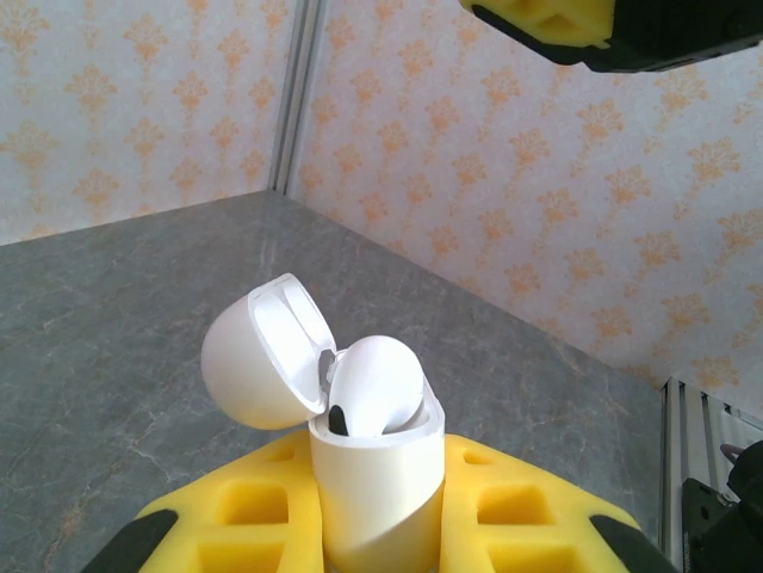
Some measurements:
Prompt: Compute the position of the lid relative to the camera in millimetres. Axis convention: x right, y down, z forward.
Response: (-15, 8, 62)

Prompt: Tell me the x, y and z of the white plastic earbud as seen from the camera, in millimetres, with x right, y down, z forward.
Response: (0, 13, 71)

